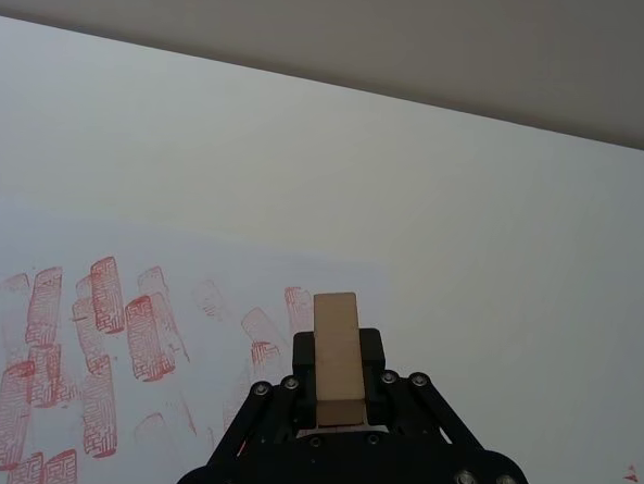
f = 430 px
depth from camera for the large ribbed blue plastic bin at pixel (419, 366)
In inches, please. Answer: not in the image
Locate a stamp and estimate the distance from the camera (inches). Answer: (337, 355), 6.4 inches
